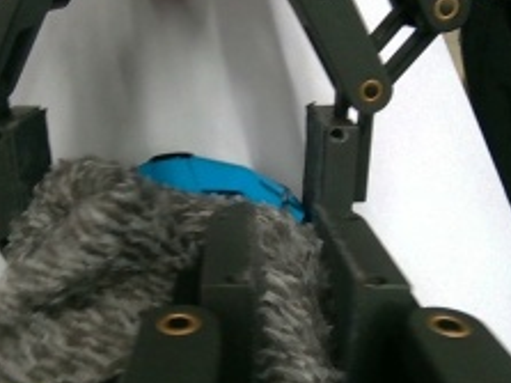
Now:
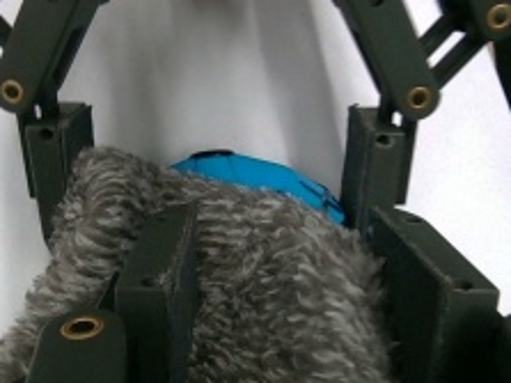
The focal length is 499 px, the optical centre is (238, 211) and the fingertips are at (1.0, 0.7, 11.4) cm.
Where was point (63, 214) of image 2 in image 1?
[27, 221]
